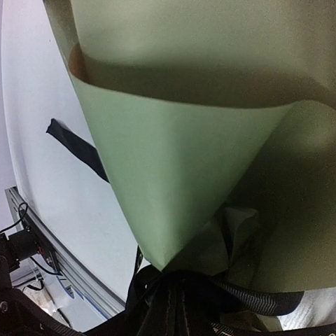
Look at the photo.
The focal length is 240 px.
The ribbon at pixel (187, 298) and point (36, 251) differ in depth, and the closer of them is the ribbon at pixel (187, 298).
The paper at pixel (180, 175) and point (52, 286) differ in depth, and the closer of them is the paper at pixel (180, 175).
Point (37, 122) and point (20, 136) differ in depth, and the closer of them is point (37, 122).
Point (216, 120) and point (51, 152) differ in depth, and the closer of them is point (216, 120).
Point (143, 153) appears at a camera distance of 55 millimeters.
